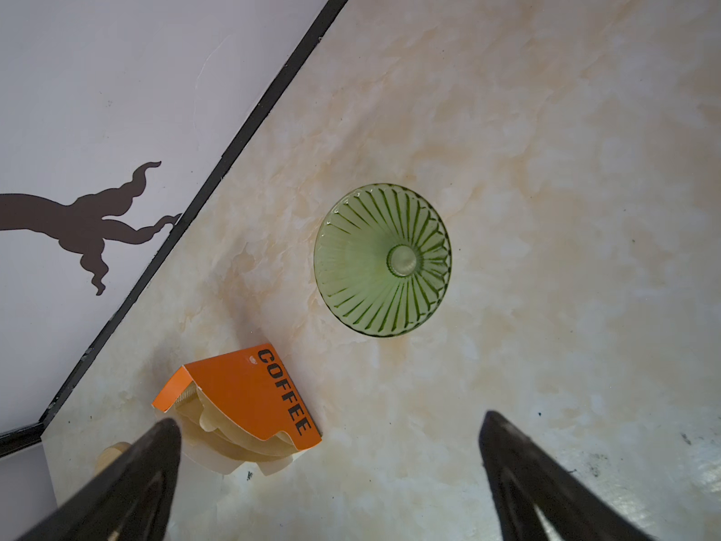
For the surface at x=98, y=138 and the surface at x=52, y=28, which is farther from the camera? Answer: surface at x=98, y=138
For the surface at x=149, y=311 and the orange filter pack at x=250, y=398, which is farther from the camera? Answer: surface at x=149, y=311
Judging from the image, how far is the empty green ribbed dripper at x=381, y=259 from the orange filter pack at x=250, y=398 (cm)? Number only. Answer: 16.3
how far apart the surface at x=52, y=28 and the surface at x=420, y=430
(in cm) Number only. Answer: 44.2
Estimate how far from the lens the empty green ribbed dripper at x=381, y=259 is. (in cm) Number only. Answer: 24.4
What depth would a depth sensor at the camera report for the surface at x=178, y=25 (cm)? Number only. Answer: 26.8
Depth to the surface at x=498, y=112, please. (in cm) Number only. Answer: 24.8
